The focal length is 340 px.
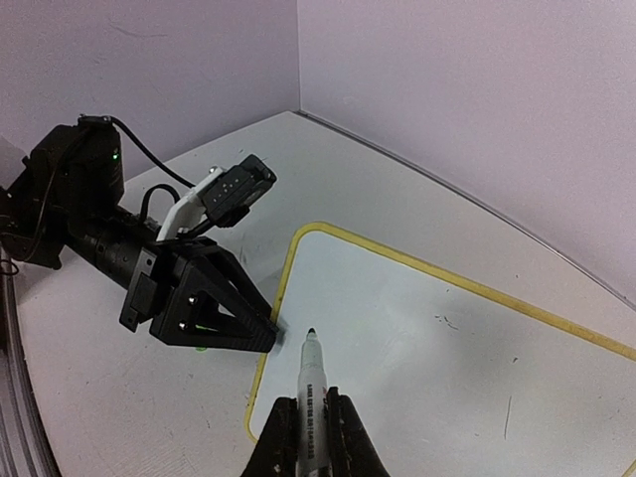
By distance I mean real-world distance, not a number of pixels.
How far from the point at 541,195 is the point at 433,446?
1.502 ft

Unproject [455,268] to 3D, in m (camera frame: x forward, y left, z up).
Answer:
(0.444, -0.200, -0.042)

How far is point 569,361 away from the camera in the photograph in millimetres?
151

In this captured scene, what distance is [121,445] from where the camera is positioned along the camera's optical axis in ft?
0.90

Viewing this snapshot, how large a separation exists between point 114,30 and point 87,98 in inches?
5.21

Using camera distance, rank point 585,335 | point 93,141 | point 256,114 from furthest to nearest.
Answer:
point 256,114 → point 93,141 → point 585,335

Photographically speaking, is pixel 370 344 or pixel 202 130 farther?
pixel 202 130

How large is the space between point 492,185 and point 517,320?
17.79 inches

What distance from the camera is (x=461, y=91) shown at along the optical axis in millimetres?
502

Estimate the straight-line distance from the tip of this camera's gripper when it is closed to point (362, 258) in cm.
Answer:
12.4

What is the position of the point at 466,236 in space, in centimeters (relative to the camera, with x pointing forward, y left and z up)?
(48.9, -23.9, 0.4)

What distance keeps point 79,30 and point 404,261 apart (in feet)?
2.02

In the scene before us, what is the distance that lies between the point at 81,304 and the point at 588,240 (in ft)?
2.55

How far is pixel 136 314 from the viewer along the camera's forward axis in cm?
20.8

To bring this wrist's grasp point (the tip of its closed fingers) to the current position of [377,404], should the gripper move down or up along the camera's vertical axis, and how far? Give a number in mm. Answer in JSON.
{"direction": "down", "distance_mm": 62}

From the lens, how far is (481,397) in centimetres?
17.8

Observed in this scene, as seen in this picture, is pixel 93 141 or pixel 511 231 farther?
pixel 511 231

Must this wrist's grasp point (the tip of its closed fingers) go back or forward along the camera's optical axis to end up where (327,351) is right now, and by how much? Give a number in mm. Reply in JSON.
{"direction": "forward", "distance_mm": 131}

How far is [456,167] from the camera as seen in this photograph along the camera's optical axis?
58.9 cm

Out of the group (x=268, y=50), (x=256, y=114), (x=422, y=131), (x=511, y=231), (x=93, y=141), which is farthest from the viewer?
(x=256, y=114)

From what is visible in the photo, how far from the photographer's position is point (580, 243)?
44.5cm

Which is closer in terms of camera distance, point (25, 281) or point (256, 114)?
point (25, 281)

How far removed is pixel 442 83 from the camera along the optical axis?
0.52m

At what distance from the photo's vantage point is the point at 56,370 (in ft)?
1.08

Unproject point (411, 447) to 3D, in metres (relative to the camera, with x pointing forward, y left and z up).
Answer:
(0.202, -0.071, -0.146)

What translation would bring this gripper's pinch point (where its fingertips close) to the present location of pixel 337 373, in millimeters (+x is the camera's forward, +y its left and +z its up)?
(130, -16, -41)

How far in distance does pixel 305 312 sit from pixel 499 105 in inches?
18.20
